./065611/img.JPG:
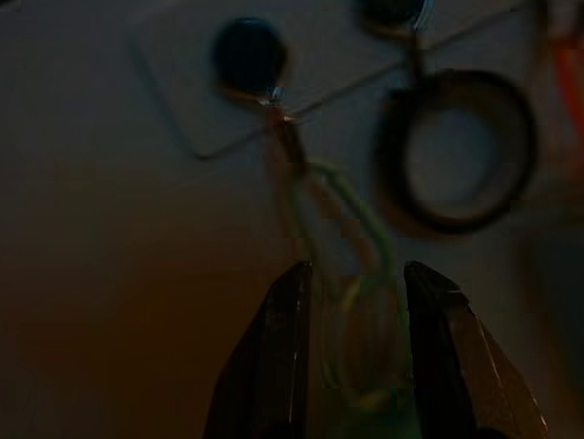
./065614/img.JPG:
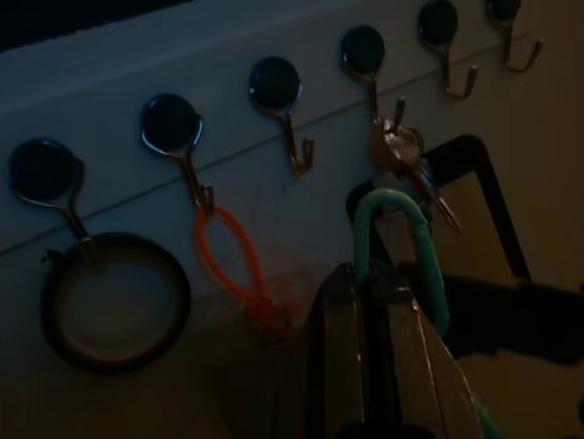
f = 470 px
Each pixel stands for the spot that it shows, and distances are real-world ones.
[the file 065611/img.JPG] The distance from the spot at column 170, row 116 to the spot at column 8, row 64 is four centimetres.
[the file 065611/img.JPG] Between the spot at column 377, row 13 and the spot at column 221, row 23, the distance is four centimetres.
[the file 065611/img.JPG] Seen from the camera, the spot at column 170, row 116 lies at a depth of twelve centimetres.
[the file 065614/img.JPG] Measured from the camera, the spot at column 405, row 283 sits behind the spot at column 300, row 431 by two centimetres.
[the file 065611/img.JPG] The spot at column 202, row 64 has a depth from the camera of twelve centimetres.
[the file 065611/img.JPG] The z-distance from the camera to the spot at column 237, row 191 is twelve centimetres.
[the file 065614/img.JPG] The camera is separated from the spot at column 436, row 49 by nineteen centimetres.
